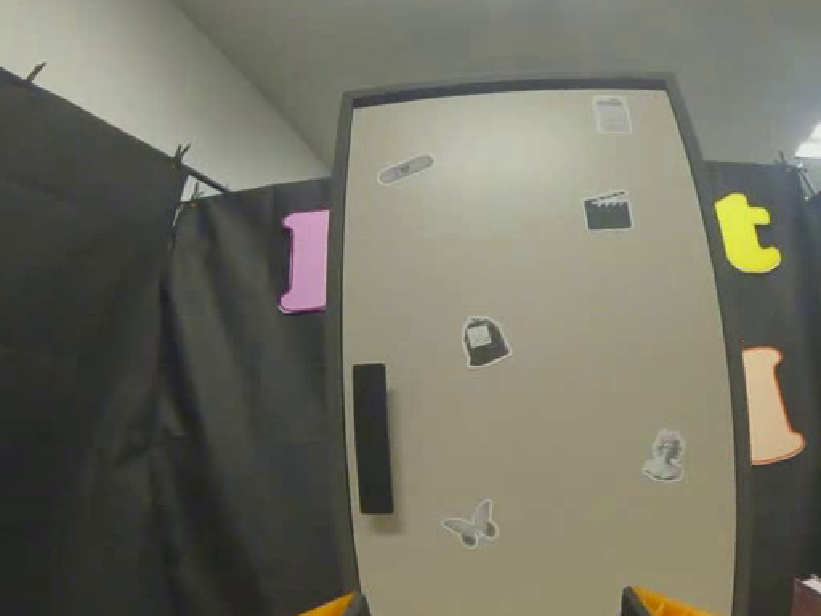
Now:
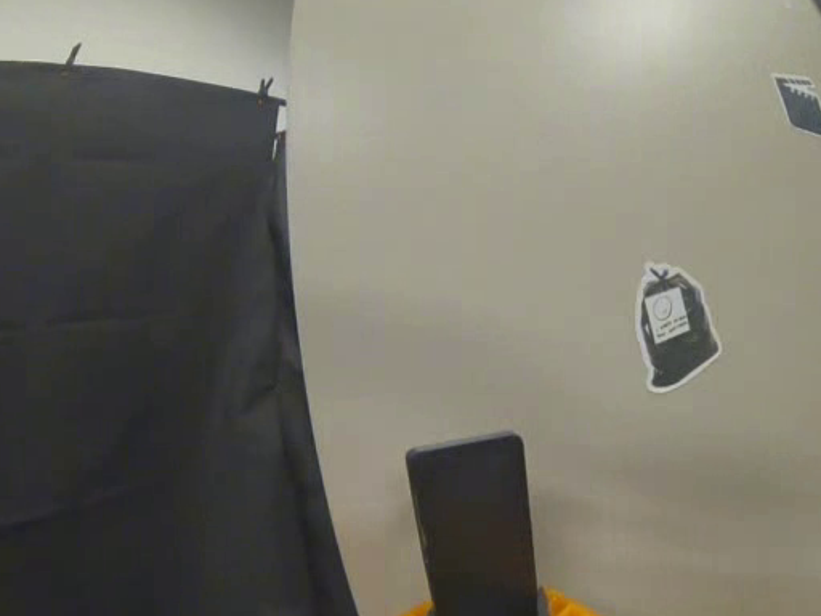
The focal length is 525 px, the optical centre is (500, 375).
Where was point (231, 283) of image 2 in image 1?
[126, 343]
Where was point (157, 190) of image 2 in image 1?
[80, 248]
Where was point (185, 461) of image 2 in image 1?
[75, 494]
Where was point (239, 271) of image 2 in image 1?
[133, 334]
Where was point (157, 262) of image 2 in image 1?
[71, 313]
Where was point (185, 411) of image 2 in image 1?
[78, 449]
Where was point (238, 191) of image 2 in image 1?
[140, 262]
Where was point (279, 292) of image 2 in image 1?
[164, 357]
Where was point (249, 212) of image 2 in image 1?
[146, 283]
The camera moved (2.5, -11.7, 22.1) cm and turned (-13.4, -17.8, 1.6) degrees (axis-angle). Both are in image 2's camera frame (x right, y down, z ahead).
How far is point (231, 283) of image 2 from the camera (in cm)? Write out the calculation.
Same point in image 1: (126, 343)
Lens distortion: too large to triangulate
Depth ≈ 110.8 cm
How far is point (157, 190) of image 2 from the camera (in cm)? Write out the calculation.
Same point in image 1: (80, 248)
Lens distortion: too large to triangulate
Depth ≈ 92.9 cm
